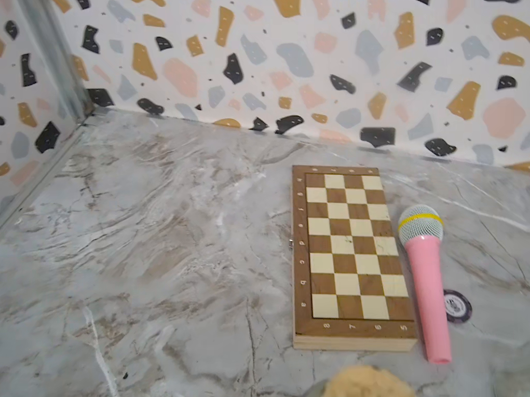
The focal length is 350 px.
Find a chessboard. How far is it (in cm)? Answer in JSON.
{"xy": [352, 297], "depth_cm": 36.2}
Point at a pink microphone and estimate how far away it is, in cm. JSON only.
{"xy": [421, 226], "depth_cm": 40.0}
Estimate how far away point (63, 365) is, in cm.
35.1
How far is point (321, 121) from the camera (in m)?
0.57
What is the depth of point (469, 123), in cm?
52.6
